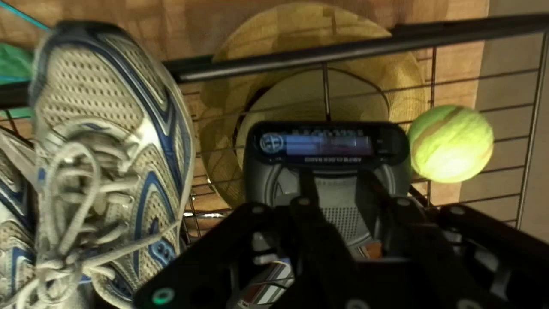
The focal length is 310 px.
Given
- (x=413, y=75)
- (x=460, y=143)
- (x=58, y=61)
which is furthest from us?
(x=413, y=75)

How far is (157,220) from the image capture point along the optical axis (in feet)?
0.773

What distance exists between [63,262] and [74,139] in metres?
0.077

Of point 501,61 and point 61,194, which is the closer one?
point 61,194

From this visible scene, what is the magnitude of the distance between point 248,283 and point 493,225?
89 mm

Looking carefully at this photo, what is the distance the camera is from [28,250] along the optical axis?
0.769ft

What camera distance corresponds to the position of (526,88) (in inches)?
23.85

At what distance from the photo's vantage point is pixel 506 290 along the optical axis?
10.2 cm

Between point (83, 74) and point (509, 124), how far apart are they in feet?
2.366

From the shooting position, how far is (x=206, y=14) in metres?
0.523

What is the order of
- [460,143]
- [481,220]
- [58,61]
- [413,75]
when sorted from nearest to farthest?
[481,220] < [58,61] < [460,143] < [413,75]

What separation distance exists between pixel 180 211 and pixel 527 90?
68.2cm

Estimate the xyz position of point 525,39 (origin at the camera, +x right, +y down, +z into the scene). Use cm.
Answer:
(44.7, -20.9, 56.5)

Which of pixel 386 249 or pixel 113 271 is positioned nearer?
pixel 386 249

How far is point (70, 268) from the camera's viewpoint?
18.2 cm

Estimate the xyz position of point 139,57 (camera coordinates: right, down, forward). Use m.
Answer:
(-0.092, -0.066, 0.211)

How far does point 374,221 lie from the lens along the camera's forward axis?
0.142 m

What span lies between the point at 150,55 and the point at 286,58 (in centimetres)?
10.2

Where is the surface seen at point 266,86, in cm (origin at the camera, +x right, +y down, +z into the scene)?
(-1.2, -9.4, 42.3)

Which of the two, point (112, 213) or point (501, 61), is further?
point (501, 61)

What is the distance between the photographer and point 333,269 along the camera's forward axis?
82 mm

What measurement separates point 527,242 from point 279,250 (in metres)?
0.082

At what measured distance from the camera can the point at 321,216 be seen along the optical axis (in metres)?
0.115
